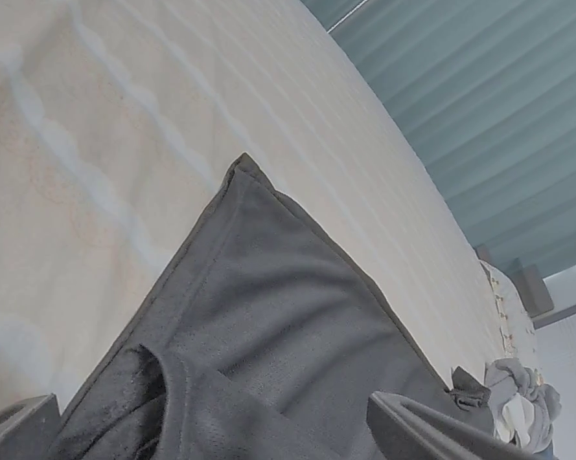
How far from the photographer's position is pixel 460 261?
954mm

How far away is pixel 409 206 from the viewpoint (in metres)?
0.680

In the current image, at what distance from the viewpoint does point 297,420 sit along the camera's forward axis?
0.593 feet

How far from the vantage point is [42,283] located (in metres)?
0.106

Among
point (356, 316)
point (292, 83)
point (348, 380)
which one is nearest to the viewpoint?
point (348, 380)

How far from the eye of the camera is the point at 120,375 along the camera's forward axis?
4.50 inches

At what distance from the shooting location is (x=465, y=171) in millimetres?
1582

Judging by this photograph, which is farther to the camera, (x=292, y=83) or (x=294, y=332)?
(x=292, y=83)

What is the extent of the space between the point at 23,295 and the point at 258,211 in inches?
6.31

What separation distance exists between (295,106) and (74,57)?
0.958ft

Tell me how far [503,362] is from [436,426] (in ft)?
2.545

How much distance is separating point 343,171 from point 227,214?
0.870ft

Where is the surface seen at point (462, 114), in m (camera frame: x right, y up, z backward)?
(0.802, 0.511, -1.449)

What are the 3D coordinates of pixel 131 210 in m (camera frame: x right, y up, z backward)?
(-0.078, 0.010, -0.157)

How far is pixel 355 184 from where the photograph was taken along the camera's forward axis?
455mm

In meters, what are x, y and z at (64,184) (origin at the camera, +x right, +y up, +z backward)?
(-0.101, 0.022, -0.131)

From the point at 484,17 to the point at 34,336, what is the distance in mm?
1716

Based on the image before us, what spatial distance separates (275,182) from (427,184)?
0.920 metres

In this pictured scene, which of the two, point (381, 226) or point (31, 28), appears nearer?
point (31, 28)

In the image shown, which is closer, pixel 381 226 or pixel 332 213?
pixel 332 213

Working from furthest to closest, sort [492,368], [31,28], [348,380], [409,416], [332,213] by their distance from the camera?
[492,368] > [332,213] > [348,380] > [31,28] > [409,416]

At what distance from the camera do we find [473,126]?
1.462 m

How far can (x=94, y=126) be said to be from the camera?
15.8 cm
